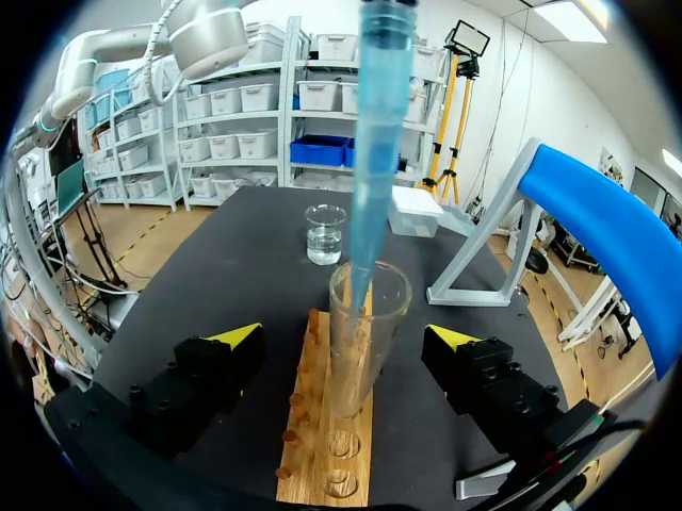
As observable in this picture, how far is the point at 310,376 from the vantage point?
0.204 meters

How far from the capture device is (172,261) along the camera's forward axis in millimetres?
334

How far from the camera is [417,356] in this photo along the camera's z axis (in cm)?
24.5

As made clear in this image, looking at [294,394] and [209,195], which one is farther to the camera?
[209,195]

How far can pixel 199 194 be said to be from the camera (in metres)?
1.975

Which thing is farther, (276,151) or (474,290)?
(276,151)

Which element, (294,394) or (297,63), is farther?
(297,63)

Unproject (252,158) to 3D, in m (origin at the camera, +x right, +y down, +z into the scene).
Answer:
(-0.797, -0.771, 1.688)

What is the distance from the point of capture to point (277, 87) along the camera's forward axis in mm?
1484

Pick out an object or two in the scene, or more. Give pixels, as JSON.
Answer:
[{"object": "clear box", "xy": [416, 211]}, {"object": "beaker", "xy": [325, 235]}, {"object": "rack", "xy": [325, 448]}, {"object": "glass test tube", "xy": [362, 352]}]

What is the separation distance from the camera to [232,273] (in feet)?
1.099

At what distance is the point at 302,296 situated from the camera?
0.314 metres

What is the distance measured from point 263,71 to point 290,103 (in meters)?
0.571

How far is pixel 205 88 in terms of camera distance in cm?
161.6

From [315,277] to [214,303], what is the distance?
16.3 cm

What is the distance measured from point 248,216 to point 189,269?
20.1 centimetres

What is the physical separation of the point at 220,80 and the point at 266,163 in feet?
3.741

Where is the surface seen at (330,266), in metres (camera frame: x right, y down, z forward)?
(-0.025, 0.030, 0.373)
